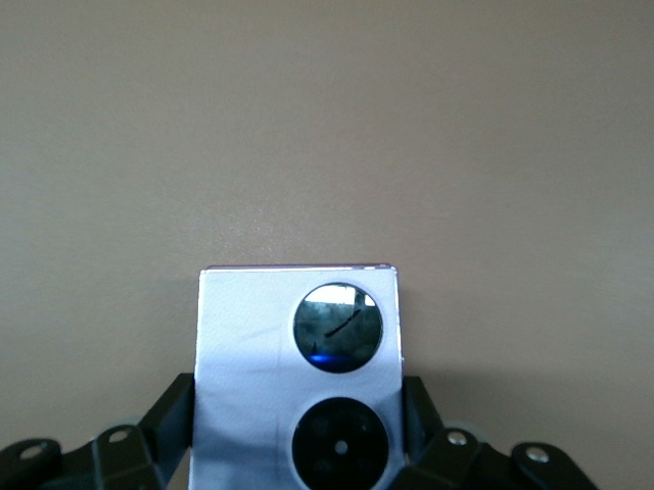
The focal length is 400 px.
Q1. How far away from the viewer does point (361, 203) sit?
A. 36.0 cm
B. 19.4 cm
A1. B

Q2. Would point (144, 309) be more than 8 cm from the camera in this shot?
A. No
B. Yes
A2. B

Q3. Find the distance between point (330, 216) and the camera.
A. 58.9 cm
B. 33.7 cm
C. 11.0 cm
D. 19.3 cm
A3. D

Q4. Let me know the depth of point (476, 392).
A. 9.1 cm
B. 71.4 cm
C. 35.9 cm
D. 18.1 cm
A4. D

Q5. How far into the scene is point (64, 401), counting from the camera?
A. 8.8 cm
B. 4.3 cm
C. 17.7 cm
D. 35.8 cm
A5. C

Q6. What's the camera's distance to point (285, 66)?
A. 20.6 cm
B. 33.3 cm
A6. A

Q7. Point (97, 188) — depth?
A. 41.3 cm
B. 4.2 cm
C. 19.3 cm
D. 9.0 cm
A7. C

